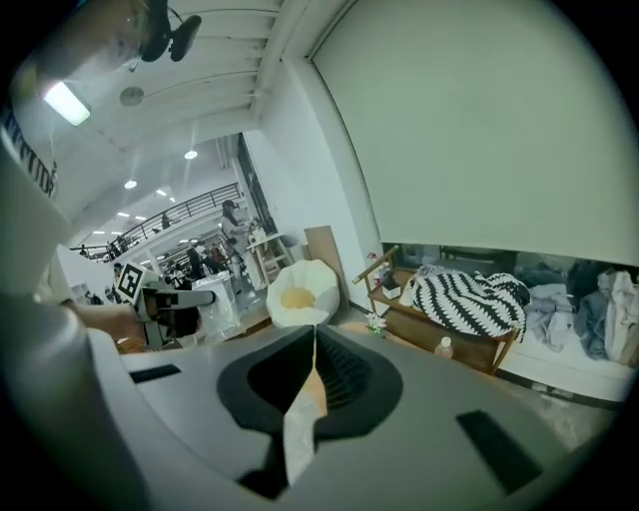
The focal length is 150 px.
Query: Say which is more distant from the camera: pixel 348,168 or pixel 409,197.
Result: Pixel 348,168.
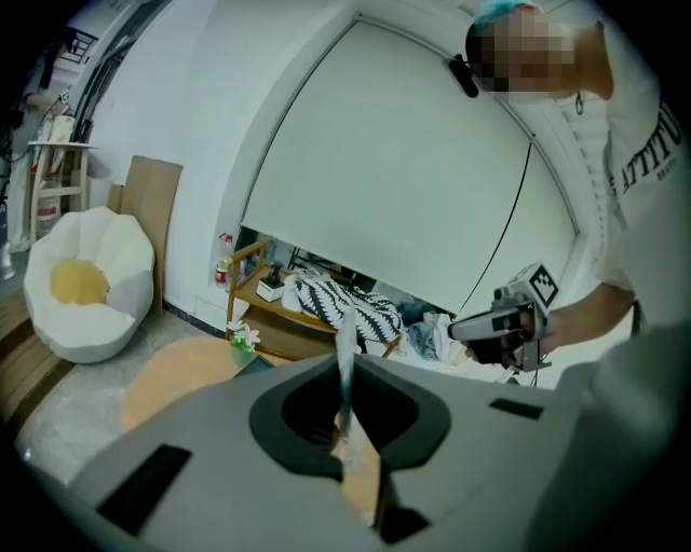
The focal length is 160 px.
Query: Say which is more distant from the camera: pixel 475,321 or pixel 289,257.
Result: Pixel 289,257.
